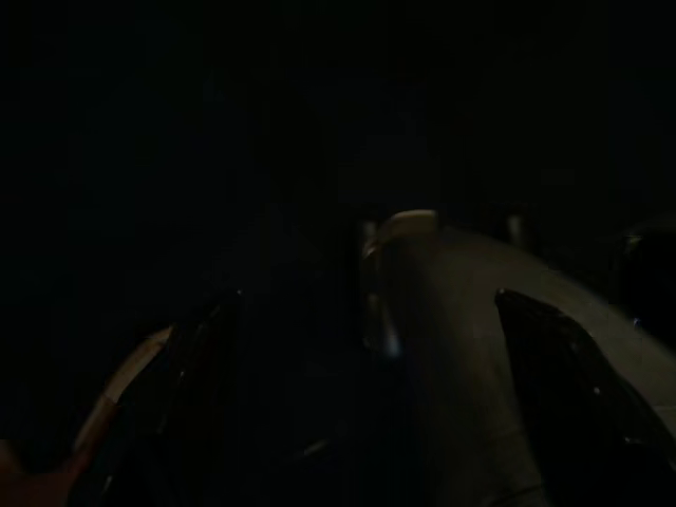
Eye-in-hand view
Measured in 3D, the distance from pixel (x=549, y=315) to pixel (x=637, y=406) is 2.5 cm.
The z-distance from the camera to pixel (x=549, y=315) is 9.0 cm.
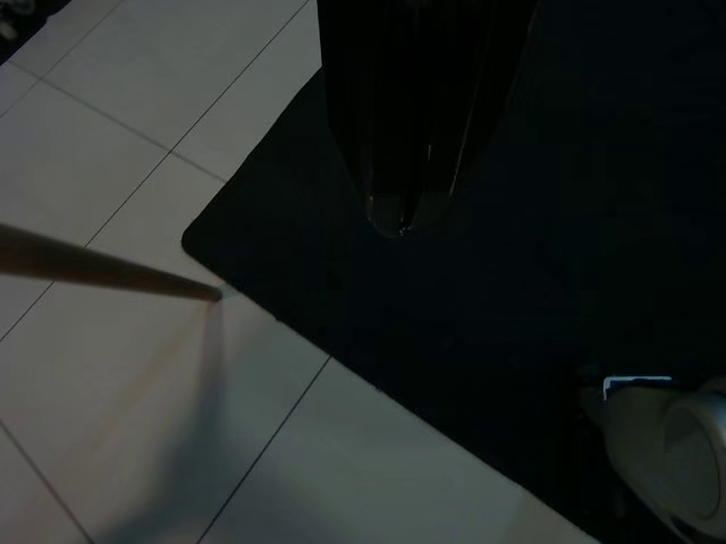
Measured in 3D, the distance from pixel (x=292, y=405) to pixel (x=220, y=339) is 16.6 cm.
The z-distance from the camera to pixel (x=228, y=404) is 69.5 cm.
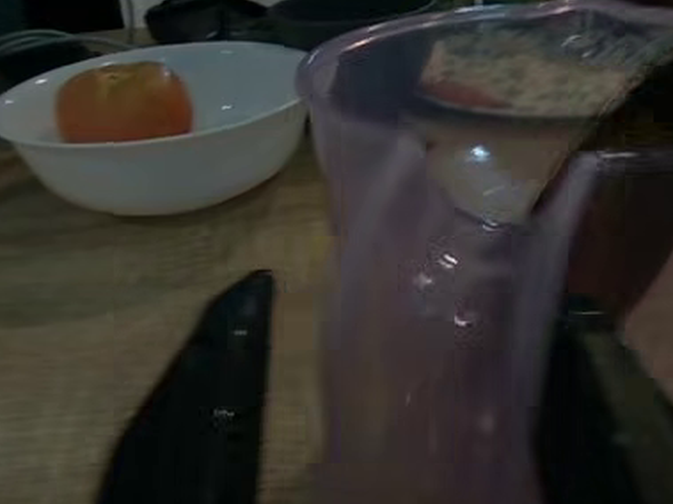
Measured in 3D, the distance from pixel (x=114, y=94) to pixel (x=153, y=173) is 5.8 cm.
The z-distance from the camera to pixel (x=166, y=32) is 53.9 cm.
